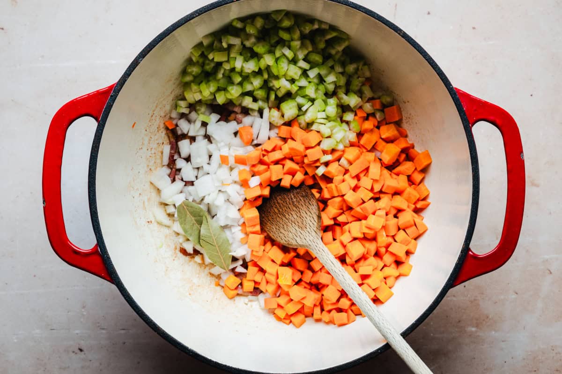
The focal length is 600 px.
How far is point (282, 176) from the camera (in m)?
0.44
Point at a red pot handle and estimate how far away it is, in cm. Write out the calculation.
Pixel: (53, 182)
Endpoints: (68, 263), (70, 101)
Size in the image = sqrt((70 - 68)^2 + (263 - 101)^2) = 162 px
True size: about 10.4 cm
Distance = focal length * true size / size in the image = 600 * 10.4 / 162 = 38.5 cm
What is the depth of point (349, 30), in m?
0.42
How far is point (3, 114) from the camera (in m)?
0.47
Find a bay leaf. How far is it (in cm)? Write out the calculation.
Pixel: (215, 243)
Endpoints: (205, 214), (226, 269)
Size in the image = sqrt((226 - 205)^2 + (269 - 214)^2) = 59 px
True size: about 4.4 cm
Distance = focal length * true size / size in the image = 600 * 4.4 / 59 = 44.7 cm
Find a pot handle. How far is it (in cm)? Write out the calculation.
Pixel: (513, 186)
Endpoints: (495, 269), (498, 107)
Size in the image = sqrt((498 - 495)^2 + (269 - 107)^2) = 162 px
True size: about 10.6 cm
Distance = focal length * true size / size in the image = 600 * 10.6 / 162 = 39.3 cm
